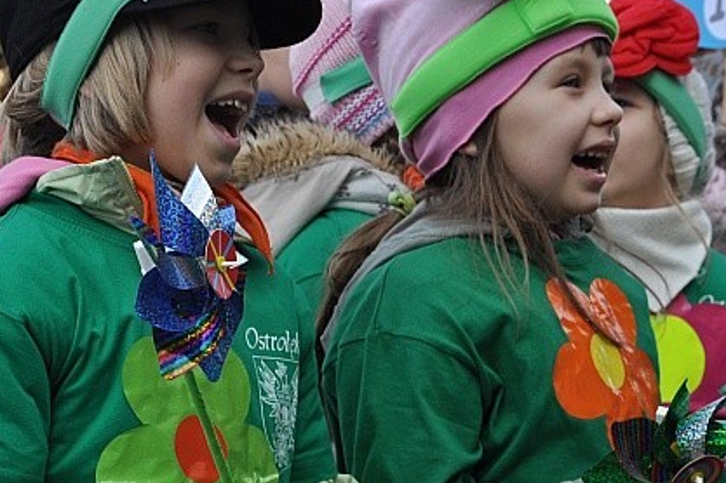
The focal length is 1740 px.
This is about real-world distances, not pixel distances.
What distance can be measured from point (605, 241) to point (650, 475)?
1184mm

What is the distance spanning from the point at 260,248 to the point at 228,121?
0.20m

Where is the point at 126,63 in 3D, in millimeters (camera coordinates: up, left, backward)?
(256, 342, -2491)

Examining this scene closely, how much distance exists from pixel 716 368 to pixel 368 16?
1173mm

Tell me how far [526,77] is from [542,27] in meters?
0.09

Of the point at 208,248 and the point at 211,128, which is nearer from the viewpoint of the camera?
the point at 208,248

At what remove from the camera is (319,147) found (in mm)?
3951

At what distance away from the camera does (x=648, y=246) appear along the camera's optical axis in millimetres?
3857

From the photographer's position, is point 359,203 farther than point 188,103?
Yes

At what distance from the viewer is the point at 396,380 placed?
2.95 metres

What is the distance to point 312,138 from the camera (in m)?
3.96

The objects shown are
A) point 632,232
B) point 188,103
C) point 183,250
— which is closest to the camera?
point 183,250

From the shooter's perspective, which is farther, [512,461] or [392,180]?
[392,180]

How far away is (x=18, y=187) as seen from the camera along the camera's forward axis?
95.7 inches

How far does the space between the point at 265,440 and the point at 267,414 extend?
4 centimetres

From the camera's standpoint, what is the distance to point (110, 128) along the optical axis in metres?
2.50

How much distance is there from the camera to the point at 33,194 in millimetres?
2434

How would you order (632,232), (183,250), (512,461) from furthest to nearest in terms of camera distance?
(632,232), (512,461), (183,250)

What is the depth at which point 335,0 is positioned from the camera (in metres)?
4.23

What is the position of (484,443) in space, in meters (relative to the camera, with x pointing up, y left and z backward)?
(-0.35, -0.21, -3.01)

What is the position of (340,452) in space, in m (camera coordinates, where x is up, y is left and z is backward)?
(-0.39, 0.04, -3.24)

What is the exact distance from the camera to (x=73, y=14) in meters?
2.52

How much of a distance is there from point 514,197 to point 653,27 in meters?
0.91
